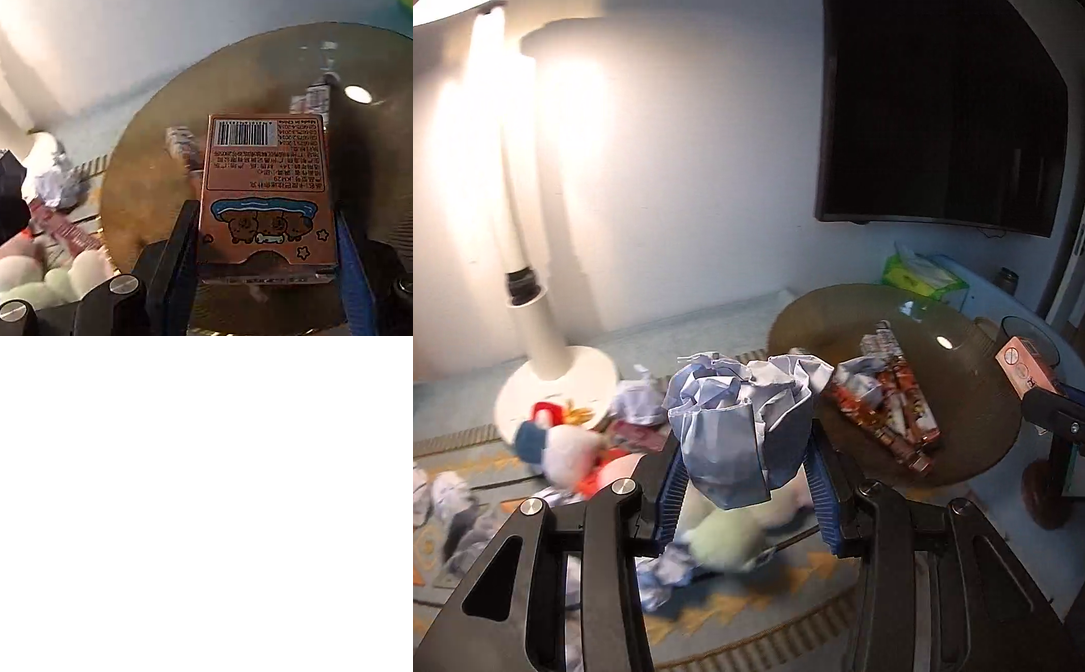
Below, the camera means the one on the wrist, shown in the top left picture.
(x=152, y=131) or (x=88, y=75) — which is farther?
(x=88, y=75)

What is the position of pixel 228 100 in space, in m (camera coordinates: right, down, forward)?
(0.020, -0.062, 0.347)

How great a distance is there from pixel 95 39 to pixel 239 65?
0.201 meters

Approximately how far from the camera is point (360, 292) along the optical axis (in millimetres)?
80

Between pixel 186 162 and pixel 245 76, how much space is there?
0.097 meters

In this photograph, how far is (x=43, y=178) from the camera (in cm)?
37.3

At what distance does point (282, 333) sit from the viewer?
167 millimetres

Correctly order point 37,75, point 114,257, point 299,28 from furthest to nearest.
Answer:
point 37,75, point 299,28, point 114,257

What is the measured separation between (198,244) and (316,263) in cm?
3.6

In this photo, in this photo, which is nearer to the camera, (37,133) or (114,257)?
(114,257)

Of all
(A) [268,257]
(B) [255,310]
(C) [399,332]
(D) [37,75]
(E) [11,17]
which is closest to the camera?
(C) [399,332]

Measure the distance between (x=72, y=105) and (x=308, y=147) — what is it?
0.438 m

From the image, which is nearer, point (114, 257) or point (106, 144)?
point (114, 257)

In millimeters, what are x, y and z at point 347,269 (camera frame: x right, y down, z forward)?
(36, 28, 95)

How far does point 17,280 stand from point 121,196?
0.356 ft

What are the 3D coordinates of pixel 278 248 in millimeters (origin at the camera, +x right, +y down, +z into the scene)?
(21, 25, 114)

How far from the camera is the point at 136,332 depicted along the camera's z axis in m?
0.076

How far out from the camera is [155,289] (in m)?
0.084

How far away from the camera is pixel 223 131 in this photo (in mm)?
134

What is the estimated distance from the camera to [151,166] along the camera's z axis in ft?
1.035

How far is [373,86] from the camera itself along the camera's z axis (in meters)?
0.277

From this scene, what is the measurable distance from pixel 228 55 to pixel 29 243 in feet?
0.857

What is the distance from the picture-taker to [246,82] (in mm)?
344
